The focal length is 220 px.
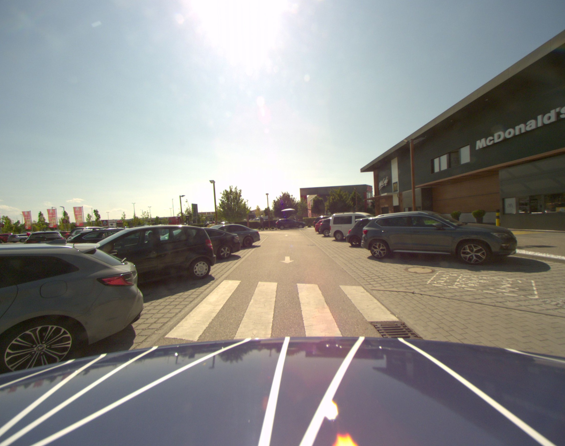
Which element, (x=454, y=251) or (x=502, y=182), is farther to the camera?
(x=502, y=182)

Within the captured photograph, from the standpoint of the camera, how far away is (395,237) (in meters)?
7.34

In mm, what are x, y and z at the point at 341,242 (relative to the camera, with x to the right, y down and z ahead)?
(4027, 1338, 14691)

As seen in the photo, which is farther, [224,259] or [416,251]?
[224,259]

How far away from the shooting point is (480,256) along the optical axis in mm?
5842

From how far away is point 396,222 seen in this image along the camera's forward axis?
7.55 m

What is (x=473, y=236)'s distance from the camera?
591 cm

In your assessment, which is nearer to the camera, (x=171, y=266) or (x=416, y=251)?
(x=171, y=266)

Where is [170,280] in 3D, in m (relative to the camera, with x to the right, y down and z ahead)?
(-2.89, 1.50, 5.75)

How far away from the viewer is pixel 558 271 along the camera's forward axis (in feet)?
17.4

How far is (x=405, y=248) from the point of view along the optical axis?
7.10 m

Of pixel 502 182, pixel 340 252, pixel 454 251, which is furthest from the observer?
pixel 502 182

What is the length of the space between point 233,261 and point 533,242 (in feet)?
43.9

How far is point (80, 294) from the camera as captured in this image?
104 inches

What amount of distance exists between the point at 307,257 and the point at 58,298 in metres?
8.32

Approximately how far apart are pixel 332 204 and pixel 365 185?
4379cm

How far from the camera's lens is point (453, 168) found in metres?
19.7

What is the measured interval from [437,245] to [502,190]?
12.0 m

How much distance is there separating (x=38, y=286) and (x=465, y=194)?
936 inches

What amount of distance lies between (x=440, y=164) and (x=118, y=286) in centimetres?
2595

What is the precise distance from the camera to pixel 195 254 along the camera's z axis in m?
6.21

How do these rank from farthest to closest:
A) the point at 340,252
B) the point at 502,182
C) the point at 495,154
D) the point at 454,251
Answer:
the point at 495,154, the point at 502,182, the point at 340,252, the point at 454,251

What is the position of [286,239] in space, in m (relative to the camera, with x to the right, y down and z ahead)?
(0.39, 1.42, 19.12)
